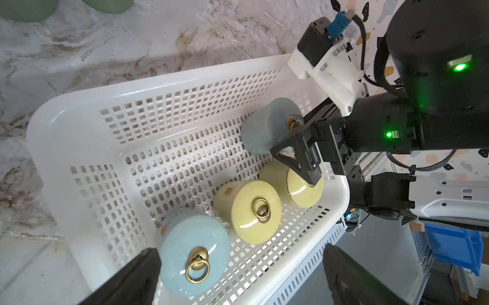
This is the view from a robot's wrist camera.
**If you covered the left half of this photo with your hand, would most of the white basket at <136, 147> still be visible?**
No.

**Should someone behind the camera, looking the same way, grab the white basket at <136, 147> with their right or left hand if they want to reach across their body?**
Right.

